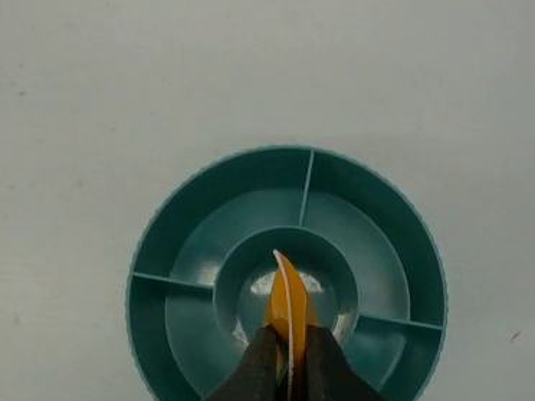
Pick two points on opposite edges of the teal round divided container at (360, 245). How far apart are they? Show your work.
True size ≈ 14.7 cm
Opposite edges: (128, 286), (441, 274)
Size in pixels = sqrt((441 - 128)^2 + (286 - 274)^2) = 313 px
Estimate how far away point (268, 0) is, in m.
0.381
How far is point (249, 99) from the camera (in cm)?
37.1
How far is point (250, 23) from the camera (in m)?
0.379
